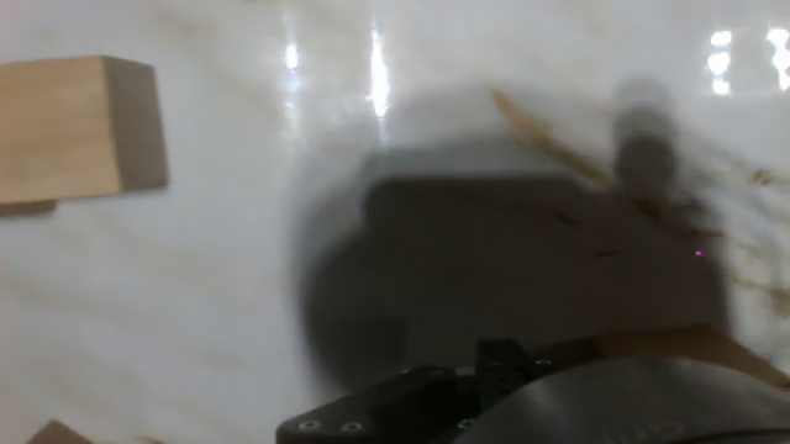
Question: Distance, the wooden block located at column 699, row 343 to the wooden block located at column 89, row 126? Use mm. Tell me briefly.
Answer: Around 266 mm.

